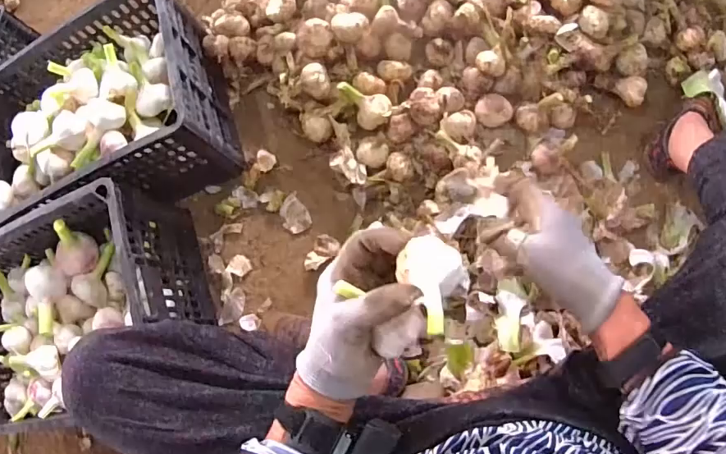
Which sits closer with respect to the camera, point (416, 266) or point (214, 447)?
point (416, 266)

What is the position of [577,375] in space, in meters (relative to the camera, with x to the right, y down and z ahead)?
(0.179, 0.125, 0.381)

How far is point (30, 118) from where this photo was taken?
2.126 feet

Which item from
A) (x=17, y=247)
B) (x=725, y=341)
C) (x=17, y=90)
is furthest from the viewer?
(x=17, y=90)

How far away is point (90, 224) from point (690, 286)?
2.508 ft

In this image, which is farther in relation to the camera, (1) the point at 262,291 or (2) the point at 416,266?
(1) the point at 262,291

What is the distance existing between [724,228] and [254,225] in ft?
2.140

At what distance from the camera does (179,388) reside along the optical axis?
0.402 metres

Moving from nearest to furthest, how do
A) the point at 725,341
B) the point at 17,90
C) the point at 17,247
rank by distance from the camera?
the point at 725,341 < the point at 17,247 < the point at 17,90

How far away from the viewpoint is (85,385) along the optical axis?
1.218ft

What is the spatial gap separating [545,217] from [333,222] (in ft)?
1.407

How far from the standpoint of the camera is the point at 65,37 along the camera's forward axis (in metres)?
0.684

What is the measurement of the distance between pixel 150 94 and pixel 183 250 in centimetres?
24.4

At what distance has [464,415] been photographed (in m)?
0.381

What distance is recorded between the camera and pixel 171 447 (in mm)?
382

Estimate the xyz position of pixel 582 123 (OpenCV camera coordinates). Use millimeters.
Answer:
(355, -164, 746)

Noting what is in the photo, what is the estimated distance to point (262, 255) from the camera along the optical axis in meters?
0.783

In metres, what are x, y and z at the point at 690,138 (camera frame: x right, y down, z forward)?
(0.478, -0.124, 0.610)

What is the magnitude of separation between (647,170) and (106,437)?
2.666ft

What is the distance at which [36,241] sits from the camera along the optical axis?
0.648 meters

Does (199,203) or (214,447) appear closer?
(214,447)

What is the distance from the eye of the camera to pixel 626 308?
35.1cm

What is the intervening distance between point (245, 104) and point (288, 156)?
0.426 feet
